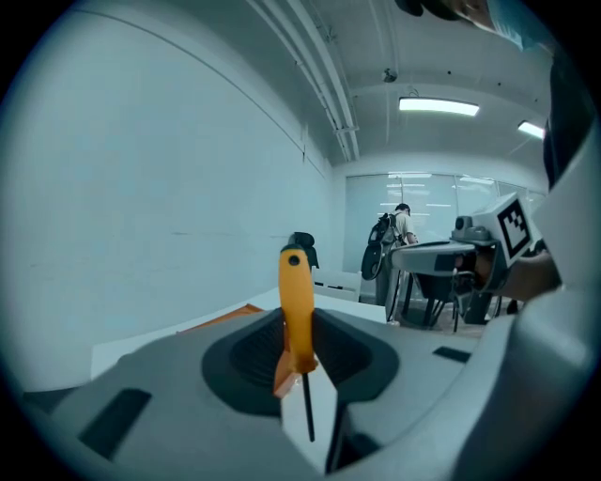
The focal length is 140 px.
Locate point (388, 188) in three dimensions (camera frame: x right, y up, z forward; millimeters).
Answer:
(1664, 970, 2287)

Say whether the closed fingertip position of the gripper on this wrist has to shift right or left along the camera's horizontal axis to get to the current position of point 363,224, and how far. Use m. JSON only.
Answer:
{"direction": "right", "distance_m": 1.215}

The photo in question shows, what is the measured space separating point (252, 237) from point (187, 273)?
487mm

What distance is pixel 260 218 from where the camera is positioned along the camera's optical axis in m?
1.046

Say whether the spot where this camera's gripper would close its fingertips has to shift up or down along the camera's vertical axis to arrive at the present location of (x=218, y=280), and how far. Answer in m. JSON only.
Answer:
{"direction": "down", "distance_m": 0.178}

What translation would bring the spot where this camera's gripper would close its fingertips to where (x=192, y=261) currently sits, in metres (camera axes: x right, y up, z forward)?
(-0.542, -0.053, 0.500)

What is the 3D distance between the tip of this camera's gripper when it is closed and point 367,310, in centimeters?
59.5

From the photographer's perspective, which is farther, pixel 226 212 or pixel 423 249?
pixel 226 212

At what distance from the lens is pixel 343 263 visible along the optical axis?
266.0cm

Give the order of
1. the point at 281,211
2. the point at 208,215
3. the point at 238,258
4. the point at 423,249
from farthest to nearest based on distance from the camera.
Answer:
the point at 281,211
the point at 238,258
the point at 208,215
the point at 423,249

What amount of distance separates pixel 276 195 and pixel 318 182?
1135 mm

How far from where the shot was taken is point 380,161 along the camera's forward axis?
2296mm

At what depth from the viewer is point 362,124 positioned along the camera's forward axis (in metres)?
2.378

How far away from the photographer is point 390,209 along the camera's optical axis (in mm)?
2290

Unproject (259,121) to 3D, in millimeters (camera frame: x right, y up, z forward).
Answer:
(-316, 969, 932)

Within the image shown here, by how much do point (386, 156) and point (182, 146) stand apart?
121.07 inches

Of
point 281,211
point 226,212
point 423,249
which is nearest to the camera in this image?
point 423,249

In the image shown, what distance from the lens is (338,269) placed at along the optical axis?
8.784 ft

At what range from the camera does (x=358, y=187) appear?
8.296 ft

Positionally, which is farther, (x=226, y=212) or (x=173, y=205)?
(x=226, y=212)

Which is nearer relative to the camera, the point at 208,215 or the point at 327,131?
the point at 208,215

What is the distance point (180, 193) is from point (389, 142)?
10.918ft

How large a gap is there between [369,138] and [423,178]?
1.306m

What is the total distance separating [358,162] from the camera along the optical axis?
8.184ft

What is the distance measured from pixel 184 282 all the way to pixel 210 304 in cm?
21.0

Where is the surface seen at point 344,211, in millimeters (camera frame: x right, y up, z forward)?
(881, 556, 2635)

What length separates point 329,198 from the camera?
8.336 ft
